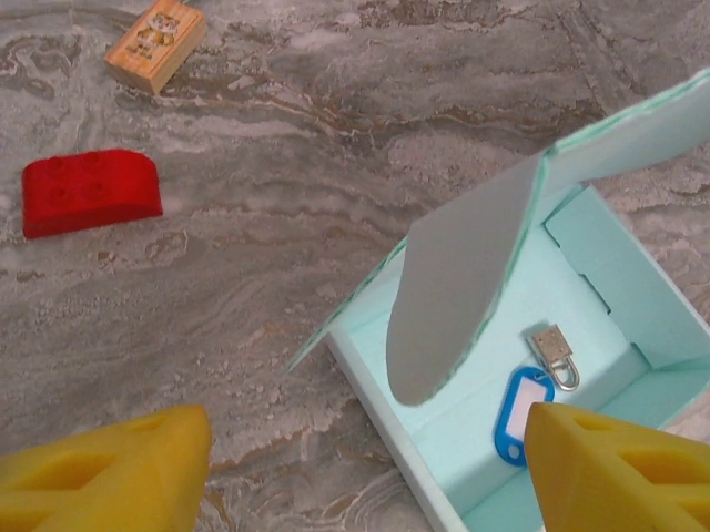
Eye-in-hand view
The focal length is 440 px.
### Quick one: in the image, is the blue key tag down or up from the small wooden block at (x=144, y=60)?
Down

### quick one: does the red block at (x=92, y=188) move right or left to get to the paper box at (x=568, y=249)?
Right

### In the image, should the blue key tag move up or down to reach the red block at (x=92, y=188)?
Up

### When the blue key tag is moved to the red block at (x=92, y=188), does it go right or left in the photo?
Left

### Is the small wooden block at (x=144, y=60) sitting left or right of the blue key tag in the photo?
Left

